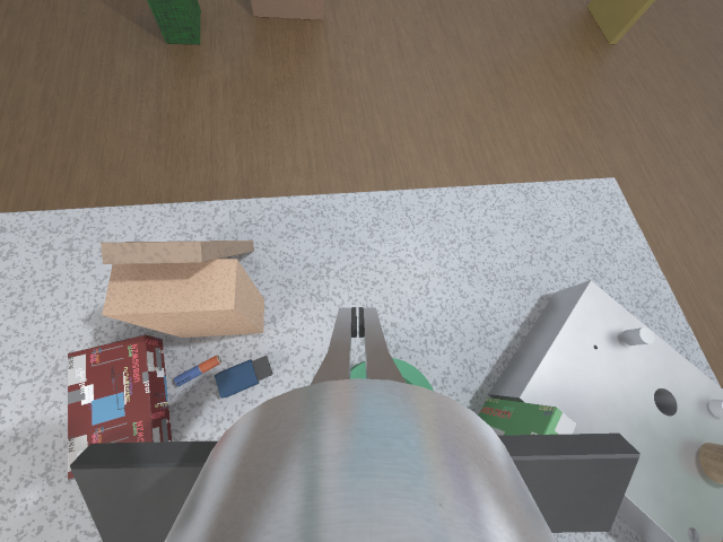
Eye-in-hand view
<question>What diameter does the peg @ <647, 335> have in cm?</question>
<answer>1.7</answer>
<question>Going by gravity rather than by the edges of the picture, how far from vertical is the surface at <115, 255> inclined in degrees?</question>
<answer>65</answer>
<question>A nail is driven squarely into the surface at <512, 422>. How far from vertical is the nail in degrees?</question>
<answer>90</answer>
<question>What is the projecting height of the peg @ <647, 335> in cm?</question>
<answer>1.9</answer>
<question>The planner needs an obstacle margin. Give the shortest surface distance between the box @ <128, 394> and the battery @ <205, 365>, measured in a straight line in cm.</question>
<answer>1.0</answer>
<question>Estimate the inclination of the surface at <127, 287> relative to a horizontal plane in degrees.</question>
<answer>0</answer>
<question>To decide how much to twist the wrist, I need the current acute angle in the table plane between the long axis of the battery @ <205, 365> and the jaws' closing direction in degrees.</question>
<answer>30</answer>
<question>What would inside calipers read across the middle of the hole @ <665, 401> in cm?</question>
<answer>2.7</answer>
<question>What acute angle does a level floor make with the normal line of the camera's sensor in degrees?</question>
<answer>69</answer>
